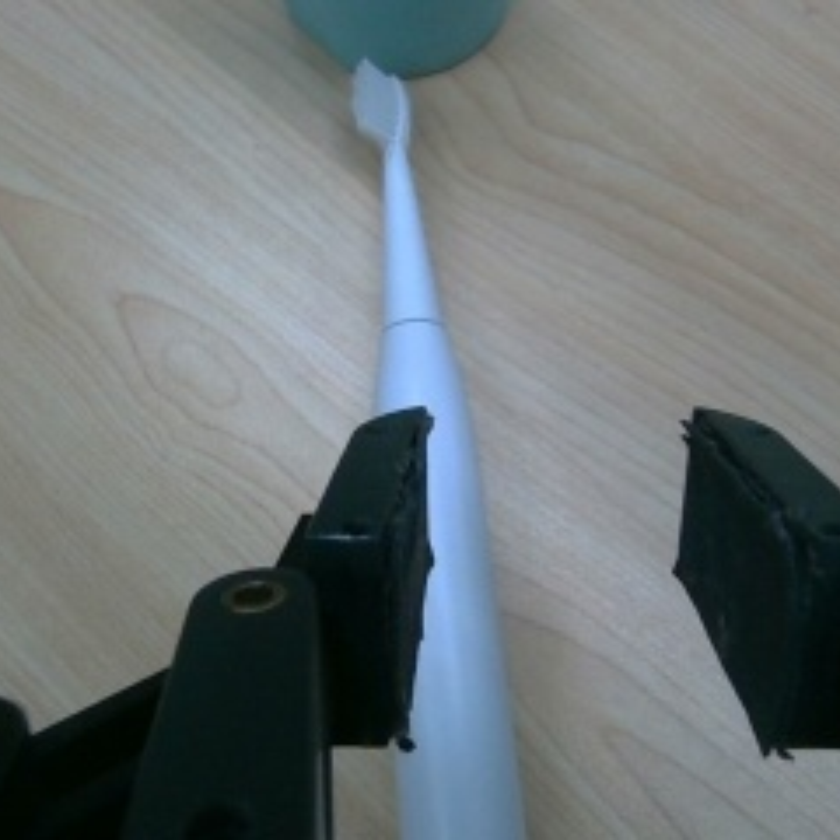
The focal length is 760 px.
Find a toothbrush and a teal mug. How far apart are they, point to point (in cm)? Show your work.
Toothbrush: at (460, 768), depth ≈ 15.5 cm
Teal mug: at (414, 36), depth ≈ 21.7 cm
Gap in the image plane ≈ 18.1 cm
Depth gap = 21.7 - 15.5 = 6.2 cm
Distance = √(gap in the image plane² + depth gap²) = √(18.1² + 6.2²) = 19.1 cm
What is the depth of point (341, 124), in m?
0.226
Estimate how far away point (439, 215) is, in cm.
21.5
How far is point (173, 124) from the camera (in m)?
0.224
